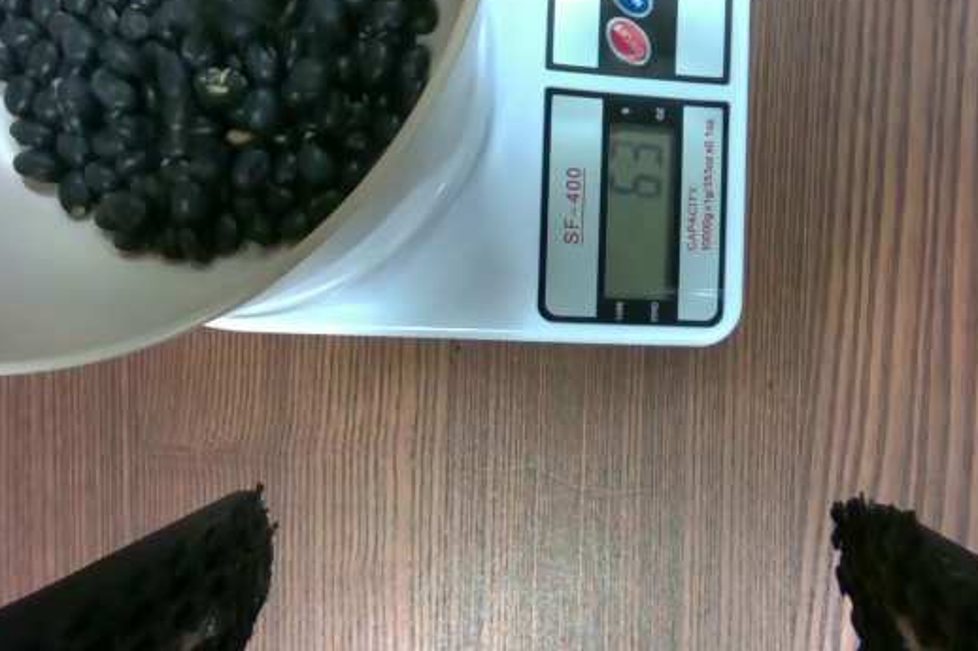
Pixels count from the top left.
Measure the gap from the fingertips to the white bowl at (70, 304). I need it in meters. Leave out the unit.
0.118
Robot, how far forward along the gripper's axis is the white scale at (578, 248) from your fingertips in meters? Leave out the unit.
0.098
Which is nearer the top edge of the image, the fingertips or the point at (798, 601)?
the fingertips
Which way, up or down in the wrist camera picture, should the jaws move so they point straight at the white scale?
up
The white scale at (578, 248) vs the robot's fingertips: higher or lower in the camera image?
higher
